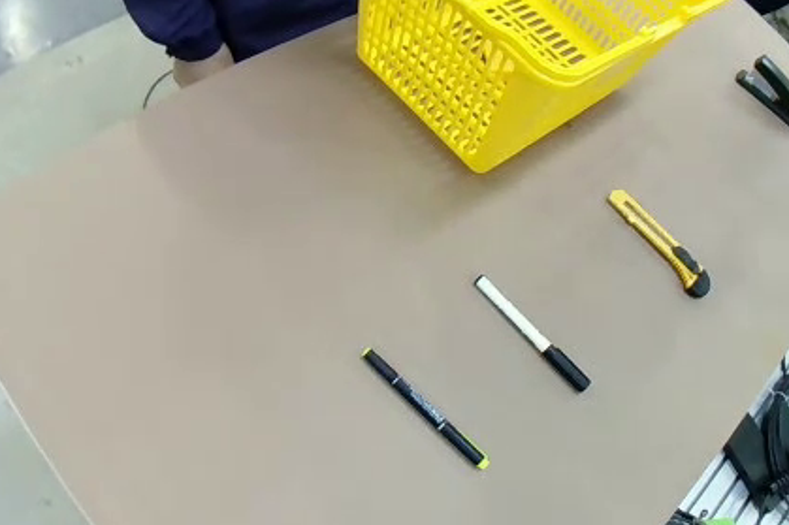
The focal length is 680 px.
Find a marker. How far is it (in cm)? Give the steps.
Position in the image: (547, 349)
Opposite edges: (477, 279), (585, 387)
Size in pixels = √((585 − 477)² + (387 − 279)²) = 153 px
Physical size ≈ 13.5 cm
Distance = focal length × physical size ÷ size in pixels = 680 × 13.5 ÷ 153 = 60.0 cm
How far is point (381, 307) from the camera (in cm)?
56.9
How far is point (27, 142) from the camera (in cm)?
144.0
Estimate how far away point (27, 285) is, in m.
0.47
